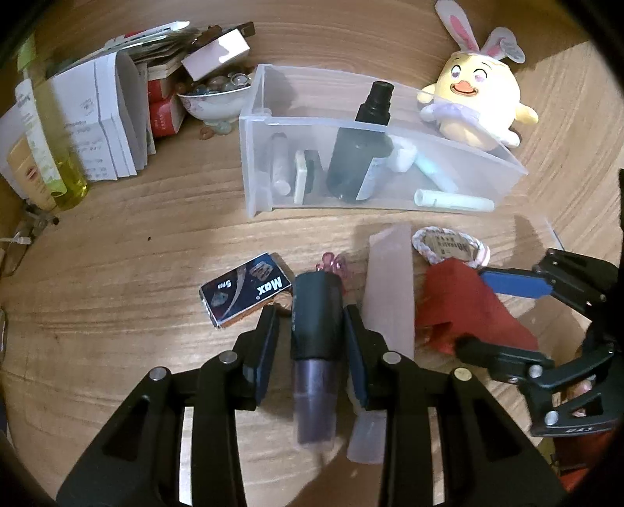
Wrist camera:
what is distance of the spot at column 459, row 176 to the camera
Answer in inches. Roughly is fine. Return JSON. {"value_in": 6}
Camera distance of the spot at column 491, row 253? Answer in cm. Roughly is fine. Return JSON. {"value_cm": 18}
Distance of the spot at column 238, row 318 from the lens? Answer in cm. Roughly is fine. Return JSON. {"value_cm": 12}
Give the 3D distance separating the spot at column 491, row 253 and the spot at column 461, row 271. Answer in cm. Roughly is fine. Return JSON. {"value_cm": 10}
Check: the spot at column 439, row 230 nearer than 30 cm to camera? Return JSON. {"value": true}
